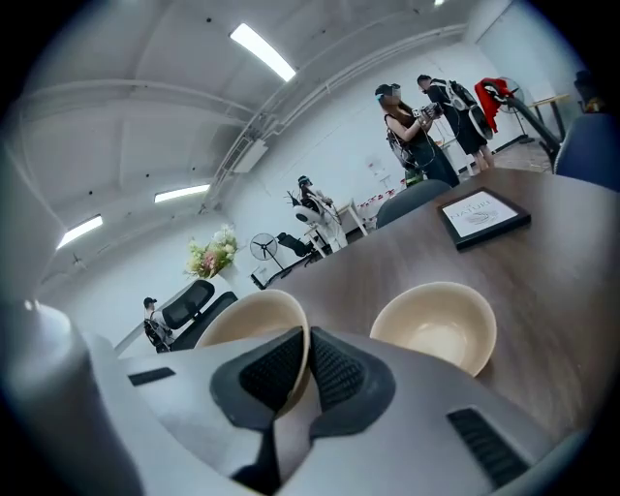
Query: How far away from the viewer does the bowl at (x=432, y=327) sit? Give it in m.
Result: 0.131
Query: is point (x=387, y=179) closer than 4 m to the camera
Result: yes
